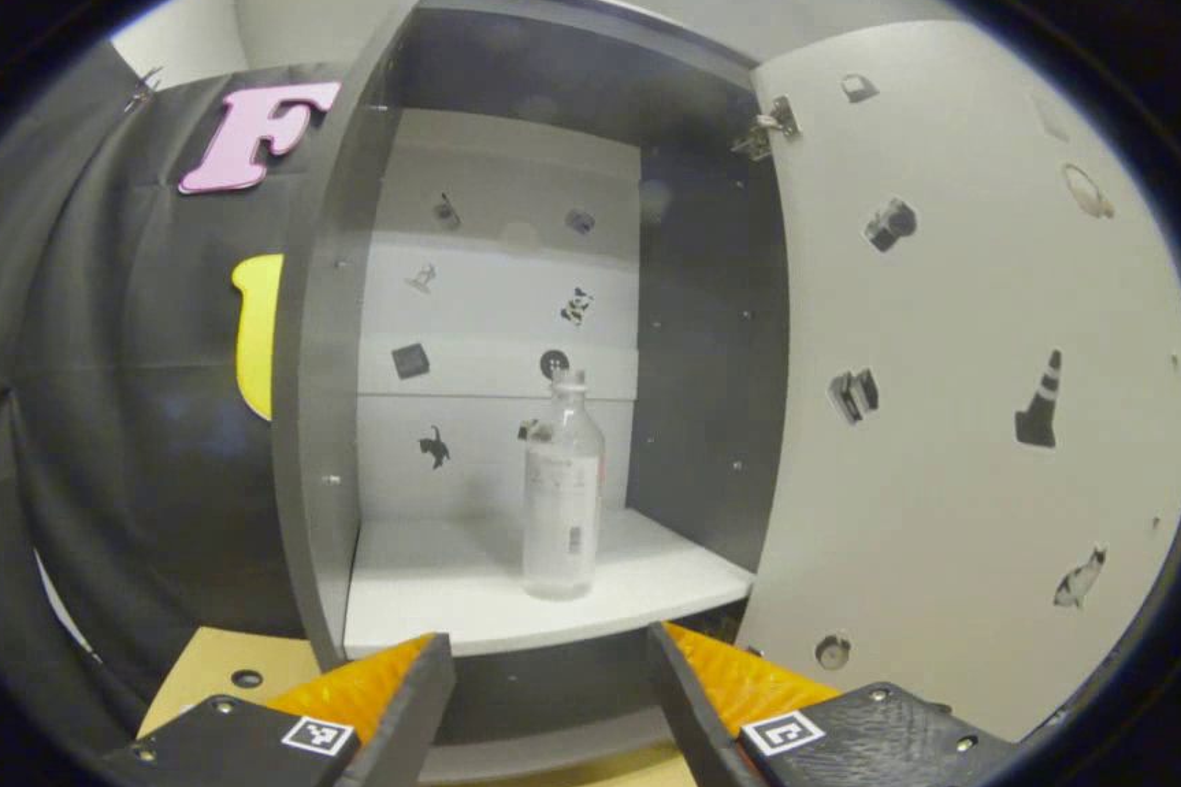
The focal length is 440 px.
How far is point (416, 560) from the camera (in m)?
0.387
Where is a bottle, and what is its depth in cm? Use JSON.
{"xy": [567, 441], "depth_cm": 31.9}
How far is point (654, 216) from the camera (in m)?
0.525
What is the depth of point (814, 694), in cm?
8.1
